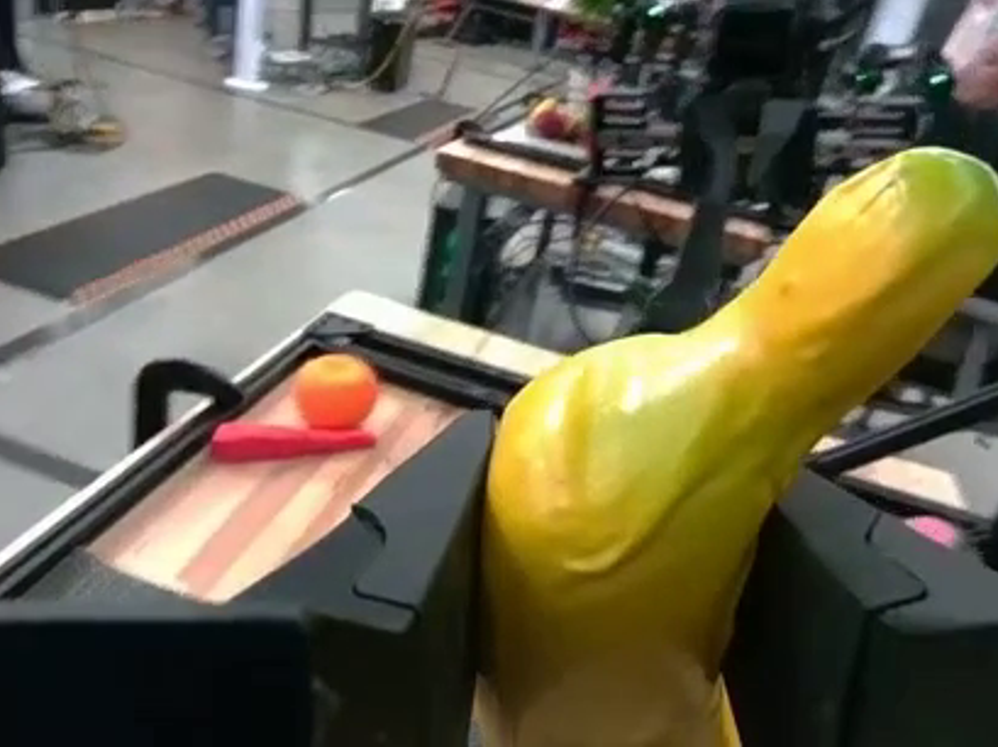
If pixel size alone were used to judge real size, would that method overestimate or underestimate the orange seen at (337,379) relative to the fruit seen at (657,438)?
underestimate
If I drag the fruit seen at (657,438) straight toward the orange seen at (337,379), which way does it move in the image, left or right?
left
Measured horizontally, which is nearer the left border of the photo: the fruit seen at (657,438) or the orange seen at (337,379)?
the orange
